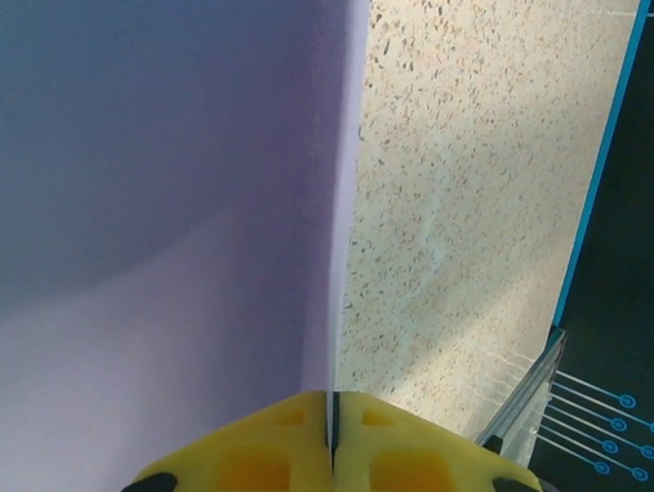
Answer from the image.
Query: How much is the distance from the sheet at (146,184) to point (296,82)? In cm, please. Digits only.
Result: 5
Query: How much is the distance from point (653,171) to point (67,180)? In cm, please. Digits only.
Result: 59
Query: How much is the distance from point (47,256) to point (121,189)? In cm, please. Digits only.
Result: 2
Query: How much is the distance from point (170,408) to point (354,435)? In cm, please. Digits only.
Result: 8
Query: Order point (121,189) and point (296,82) by distance to the camera: which is closest?
Result: point (121,189)
